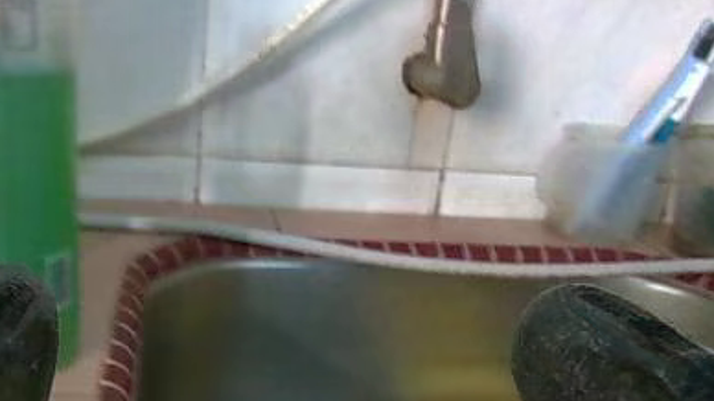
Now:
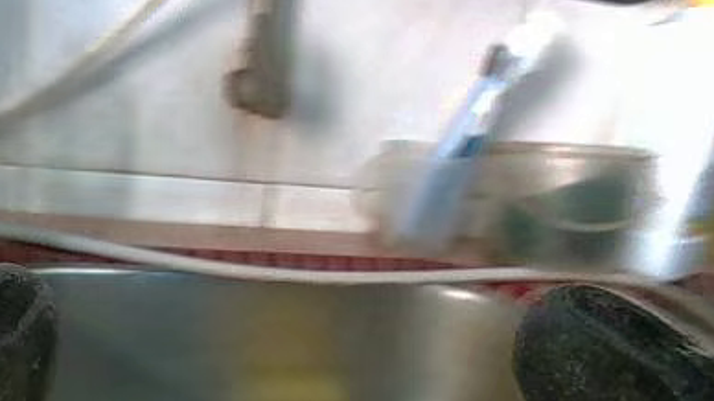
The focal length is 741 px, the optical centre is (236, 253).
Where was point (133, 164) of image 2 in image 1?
[305, 153]
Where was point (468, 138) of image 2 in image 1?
[663, 123]
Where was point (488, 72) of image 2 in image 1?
[699, 54]
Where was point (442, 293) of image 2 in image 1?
[631, 285]
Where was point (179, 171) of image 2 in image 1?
[351, 160]
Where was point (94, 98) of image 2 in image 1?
[270, 89]
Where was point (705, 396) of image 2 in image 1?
on the gripper
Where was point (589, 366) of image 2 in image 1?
on the gripper
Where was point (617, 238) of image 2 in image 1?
out of view
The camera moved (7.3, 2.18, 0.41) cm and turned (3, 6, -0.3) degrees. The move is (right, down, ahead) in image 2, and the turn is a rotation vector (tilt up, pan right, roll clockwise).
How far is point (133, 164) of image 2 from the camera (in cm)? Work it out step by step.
Match in image 1: (305, 153)
Lens distortion: small
Corrected for the turn = (305, 153) rotated by (-3, -6, 0.3) degrees = (227, 193)
Disparity in x = 227 - 133 = 94 px
Pixels from centre = 227 - 236 = -9 px
Depth = (focal length * move right - pixels from centre * move ahead) / disparity = (741 * 7.3 - (-9) * 0.41) / 94 = (5409.3 - (-3.69)) / 94 = 5412.99 / 94 = 57.6 cm
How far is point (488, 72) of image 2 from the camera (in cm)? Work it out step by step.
Match in image 1: (699, 54)
Lens distortion: small
Corrected for the turn = (699, 54) rotated by (-3, -6, 0.3) degrees = (594, 107)
Disparity in x = 594 - 488 = 106 px
Pixels from centre = 594 - 236 = 358 px
Depth = (focal length * move right - pixels from centre * move ahead) / disparity = (741 * 7.3 - 358 * 0.41) / 106 = (5409.3 - 146.78) / 106 = 5262.52 / 106 = 49.6 cm
